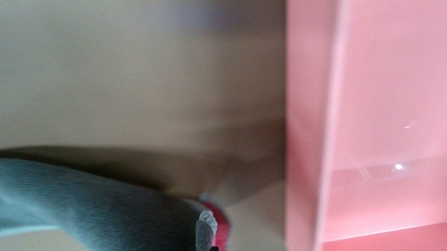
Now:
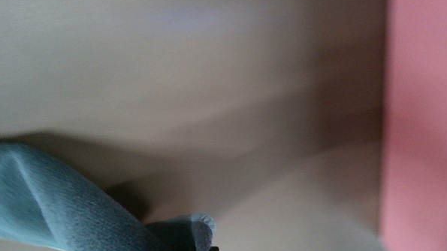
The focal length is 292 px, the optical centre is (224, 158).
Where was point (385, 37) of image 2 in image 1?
[285, 48]
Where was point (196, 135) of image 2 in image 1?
[104, 111]
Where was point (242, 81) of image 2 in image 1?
[150, 65]
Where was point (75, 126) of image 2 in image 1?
out of view
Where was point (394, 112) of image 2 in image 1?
[292, 119]
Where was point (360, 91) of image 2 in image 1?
[264, 95]
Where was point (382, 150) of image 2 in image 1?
[285, 156]
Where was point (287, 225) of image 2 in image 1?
hidden
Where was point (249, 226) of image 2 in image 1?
hidden
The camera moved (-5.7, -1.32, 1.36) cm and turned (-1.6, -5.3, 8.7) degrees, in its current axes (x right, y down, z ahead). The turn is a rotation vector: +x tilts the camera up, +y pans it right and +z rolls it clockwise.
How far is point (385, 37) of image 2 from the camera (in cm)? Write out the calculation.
Match in image 1: (285, 48)
Lens distortion: small
Corrected for the turn = (285, 48) rotated by (1.6, 5.3, -8.7) degrees = (296, 26)
Disparity in x = 296 - 385 = -89 px
Pixels from centre = 296 - 224 = 72 px
Depth = (focal length * move right - pixels from centre * move ahead) / disparity = (292 * (-5.7) - 72 * 1.36) / (-89) = (-1664.4 - 97.92) / (-89) = -1762.32 / (-89) = 19.8 cm
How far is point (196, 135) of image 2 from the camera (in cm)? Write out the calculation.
Match in image 1: (104, 111)
Lens distortion: small
Corrected for the turn = (104, 111) rotated by (1.6, 5.3, -8.7) degrees = (128, 121)
Disparity in x = 128 - 196 = -68 px
Pixels from centre = 128 - 224 = -96 px
Depth = (focal length * move right - pixels from centre * move ahead) / disparity = (292 * (-5.7) - (-96) * 1.36) / (-68) = (-1664.4 - (-130.56)) / (-68) = -1533.84 / (-68) = 22.6 cm
